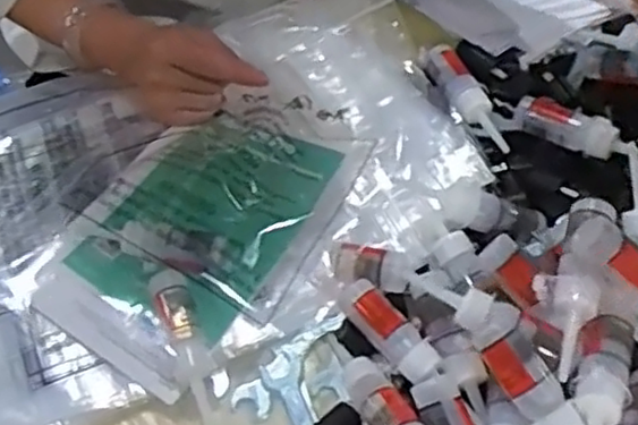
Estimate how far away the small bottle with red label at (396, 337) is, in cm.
46.5
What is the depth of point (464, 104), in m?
0.57
